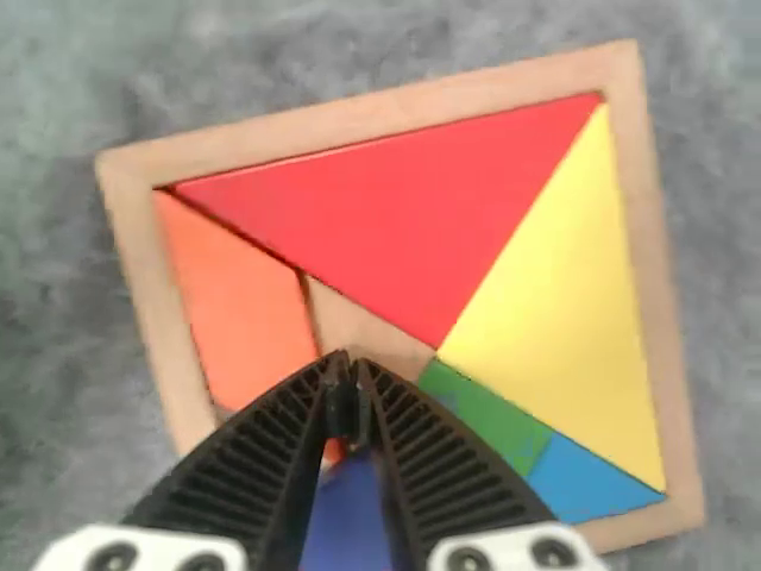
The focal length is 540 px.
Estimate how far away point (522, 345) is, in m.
0.129
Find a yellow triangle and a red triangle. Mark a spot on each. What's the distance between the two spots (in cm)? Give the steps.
Yellow triangle: at (545, 333), depth ≈ 12.9 cm
Red triangle: at (400, 220), depth ≈ 12.4 cm
Difference across the image ≈ 4.4 cm
Depth difference = 12.9 − 12.4 = 0.5 cm
Straight-line distance = √(difference across the image² + depth difference²) = √(4.4² + 0.5²) = 4.4 cm
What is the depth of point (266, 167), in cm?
12.2
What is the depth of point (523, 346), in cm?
12.9
